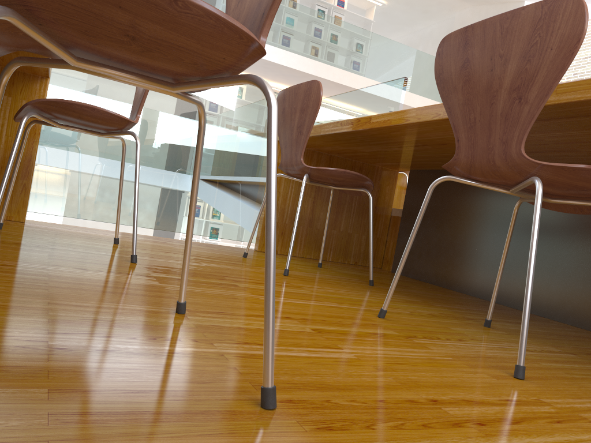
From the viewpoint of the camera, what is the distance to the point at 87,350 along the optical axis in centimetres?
63

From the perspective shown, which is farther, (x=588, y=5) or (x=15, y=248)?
(x=588, y=5)

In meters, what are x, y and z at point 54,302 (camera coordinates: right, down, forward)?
(-0.40, 0.13, 0.84)

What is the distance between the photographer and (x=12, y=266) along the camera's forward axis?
3.53 feet

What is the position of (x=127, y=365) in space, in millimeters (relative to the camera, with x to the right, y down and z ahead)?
(-199, 171, 606)

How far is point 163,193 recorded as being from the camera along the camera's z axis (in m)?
2.33

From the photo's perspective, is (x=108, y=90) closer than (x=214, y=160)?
Yes

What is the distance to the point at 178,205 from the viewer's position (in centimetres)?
237

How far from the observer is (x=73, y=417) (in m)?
0.45

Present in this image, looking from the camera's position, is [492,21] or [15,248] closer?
[492,21]

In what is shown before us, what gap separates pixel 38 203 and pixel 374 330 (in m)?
1.60

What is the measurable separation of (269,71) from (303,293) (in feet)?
23.0

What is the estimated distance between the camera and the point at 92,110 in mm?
1365

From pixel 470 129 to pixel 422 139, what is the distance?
0.72 metres

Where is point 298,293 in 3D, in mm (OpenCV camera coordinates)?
(9, 198, 1401)

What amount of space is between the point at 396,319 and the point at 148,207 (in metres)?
1.41

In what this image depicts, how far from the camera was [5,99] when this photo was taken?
74.0 inches

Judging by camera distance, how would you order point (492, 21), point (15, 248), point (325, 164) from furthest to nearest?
point (325, 164) > point (15, 248) > point (492, 21)

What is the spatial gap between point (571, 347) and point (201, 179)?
5.49 ft

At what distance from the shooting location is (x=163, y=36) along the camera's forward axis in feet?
1.73

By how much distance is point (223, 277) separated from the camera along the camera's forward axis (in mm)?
1451

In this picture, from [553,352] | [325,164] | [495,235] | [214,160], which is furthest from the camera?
[325,164]

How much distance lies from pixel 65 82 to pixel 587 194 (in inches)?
75.5
